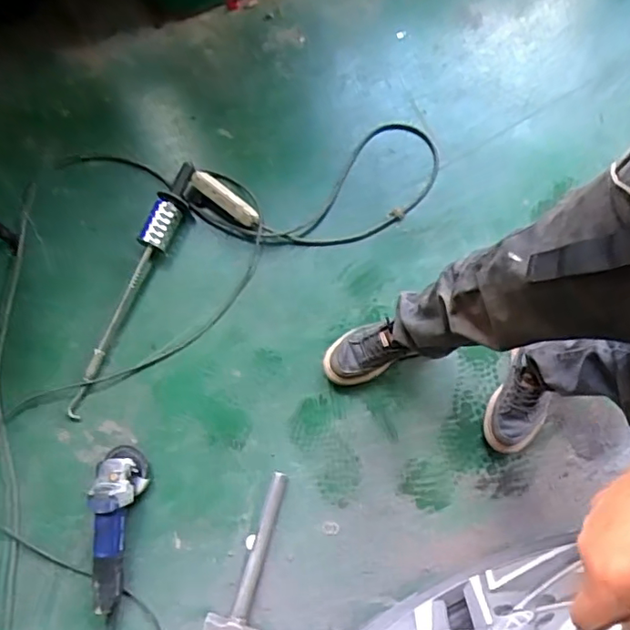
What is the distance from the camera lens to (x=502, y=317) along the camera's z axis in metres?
0.687

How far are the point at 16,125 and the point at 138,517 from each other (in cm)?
87.2

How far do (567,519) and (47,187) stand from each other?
128.7cm

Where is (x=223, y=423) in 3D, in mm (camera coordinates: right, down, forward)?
(-189, 224, 1167)

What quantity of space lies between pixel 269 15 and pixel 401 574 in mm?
1304

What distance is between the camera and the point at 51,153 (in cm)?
126.5

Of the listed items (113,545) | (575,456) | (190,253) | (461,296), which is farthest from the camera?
(190,253)

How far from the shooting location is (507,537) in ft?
3.656

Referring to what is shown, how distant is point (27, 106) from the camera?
1261mm

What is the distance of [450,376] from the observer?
3.927 ft

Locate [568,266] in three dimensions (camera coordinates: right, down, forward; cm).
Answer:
(23.8, -4.6, 53.3)

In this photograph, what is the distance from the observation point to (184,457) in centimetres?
114.6

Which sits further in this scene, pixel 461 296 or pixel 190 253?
pixel 190 253

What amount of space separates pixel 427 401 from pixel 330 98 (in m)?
0.743

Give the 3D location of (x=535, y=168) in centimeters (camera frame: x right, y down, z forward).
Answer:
(52.5, -34.8, 134.7)

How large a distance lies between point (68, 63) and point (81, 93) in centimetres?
7.5

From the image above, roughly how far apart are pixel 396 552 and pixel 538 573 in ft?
0.954

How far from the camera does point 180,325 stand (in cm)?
121.9

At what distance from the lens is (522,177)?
134.0 centimetres

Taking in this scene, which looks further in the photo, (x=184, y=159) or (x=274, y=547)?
(x=184, y=159)

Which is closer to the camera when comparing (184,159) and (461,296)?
(461,296)

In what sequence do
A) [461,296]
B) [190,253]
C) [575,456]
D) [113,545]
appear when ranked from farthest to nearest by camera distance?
[190,253] > [575,456] > [113,545] > [461,296]

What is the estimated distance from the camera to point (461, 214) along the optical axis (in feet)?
4.298
